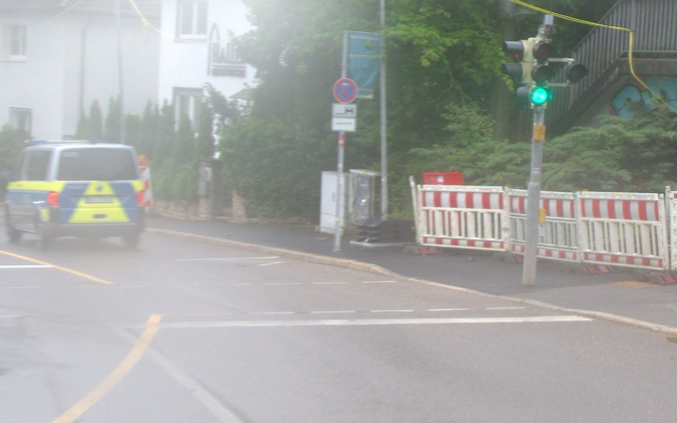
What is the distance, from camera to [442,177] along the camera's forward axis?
27627mm

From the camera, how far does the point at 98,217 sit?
94.7ft

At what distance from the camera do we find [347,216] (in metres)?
32.6

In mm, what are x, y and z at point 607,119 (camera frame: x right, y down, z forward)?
(4728, -1600, 29291)

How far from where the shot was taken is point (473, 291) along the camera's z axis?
842 inches

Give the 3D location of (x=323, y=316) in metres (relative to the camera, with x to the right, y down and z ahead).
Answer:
(-0.15, 1.12, 17.69)

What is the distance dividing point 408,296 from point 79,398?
9.50 metres

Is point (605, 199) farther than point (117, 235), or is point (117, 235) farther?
point (117, 235)

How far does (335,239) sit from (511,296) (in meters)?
10.5

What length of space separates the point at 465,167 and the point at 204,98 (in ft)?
64.8

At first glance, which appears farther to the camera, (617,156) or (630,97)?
(630,97)

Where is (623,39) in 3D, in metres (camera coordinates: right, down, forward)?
(5.62, -3.38, 32.91)

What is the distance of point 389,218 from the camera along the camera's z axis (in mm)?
31094

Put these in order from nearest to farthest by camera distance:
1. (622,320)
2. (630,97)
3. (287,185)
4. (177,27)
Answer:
1. (622,320)
2. (630,97)
3. (287,185)
4. (177,27)

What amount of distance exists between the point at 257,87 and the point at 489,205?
1858cm

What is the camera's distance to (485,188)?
25.9m

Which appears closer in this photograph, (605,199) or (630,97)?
(605,199)

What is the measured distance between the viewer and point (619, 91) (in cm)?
2833

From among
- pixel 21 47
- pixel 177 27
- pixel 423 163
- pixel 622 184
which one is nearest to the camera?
pixel 622 184

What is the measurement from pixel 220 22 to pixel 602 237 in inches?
948

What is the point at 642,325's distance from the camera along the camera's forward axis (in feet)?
56.1

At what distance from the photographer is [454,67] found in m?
30.3

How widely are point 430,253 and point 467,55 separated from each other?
551 cm
